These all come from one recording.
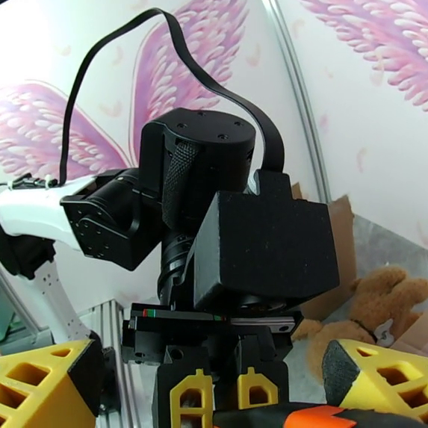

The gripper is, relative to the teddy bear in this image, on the left.
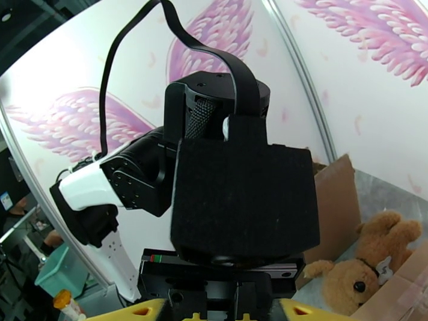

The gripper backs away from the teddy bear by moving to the left.
